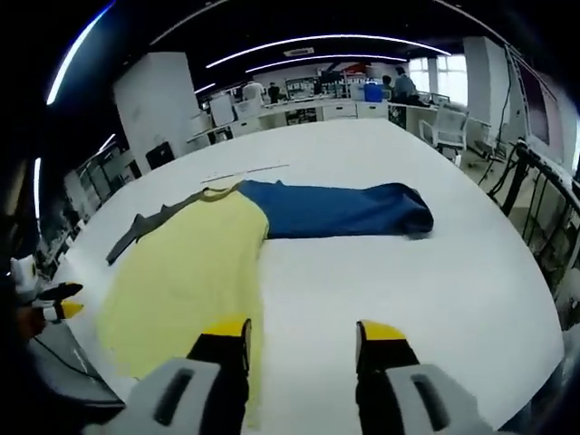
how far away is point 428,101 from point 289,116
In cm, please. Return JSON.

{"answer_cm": 328}

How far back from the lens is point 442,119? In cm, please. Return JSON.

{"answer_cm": 139}

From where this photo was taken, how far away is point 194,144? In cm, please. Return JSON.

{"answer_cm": 245}

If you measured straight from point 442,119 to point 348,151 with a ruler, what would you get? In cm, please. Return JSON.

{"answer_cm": 198}

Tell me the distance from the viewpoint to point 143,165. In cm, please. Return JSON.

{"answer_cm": 217}

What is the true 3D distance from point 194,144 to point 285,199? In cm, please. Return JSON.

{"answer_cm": 297}

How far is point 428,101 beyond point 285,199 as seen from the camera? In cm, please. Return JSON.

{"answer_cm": 214}

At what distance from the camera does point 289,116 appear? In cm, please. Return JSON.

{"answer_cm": 415}

